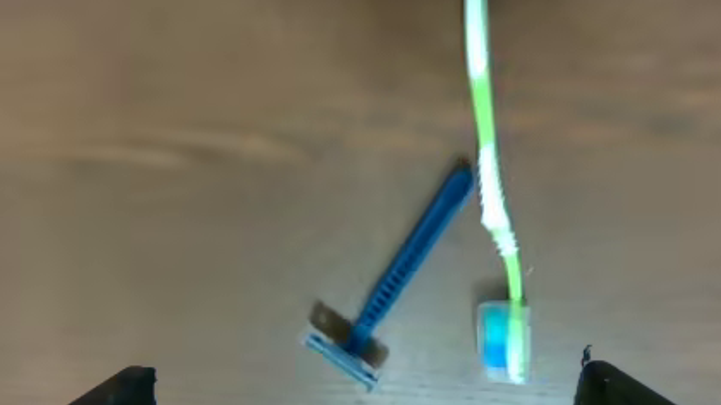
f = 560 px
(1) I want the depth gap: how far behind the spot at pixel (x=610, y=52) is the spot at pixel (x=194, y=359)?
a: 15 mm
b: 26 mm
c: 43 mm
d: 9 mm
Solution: c
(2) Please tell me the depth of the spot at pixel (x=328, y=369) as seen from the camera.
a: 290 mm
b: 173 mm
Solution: a
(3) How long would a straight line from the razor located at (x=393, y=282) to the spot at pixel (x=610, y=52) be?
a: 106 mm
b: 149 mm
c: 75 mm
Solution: b
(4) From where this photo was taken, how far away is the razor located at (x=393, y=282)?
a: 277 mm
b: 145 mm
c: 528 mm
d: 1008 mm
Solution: a
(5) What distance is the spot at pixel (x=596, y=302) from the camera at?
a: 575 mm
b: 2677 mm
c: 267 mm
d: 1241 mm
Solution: c
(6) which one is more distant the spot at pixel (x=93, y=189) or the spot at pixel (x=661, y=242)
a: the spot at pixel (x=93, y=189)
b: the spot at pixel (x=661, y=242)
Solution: a
